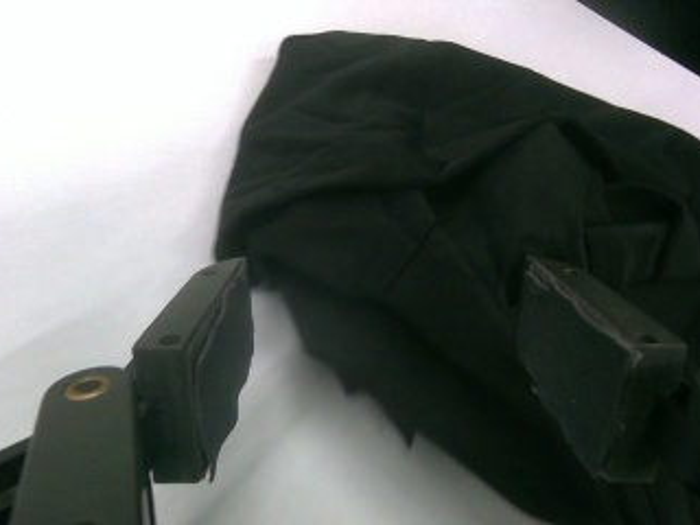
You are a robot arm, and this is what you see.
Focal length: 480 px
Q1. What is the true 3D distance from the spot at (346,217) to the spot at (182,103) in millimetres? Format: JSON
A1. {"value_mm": 94}

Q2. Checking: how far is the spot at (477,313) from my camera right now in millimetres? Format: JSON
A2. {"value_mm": 145}

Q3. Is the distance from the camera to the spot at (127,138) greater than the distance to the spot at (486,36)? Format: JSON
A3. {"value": false}

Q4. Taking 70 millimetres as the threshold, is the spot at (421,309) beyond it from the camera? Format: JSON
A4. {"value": true}

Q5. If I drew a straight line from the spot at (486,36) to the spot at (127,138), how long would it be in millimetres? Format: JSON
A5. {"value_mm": 258}

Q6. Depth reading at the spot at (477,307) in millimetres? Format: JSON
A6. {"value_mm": 146}

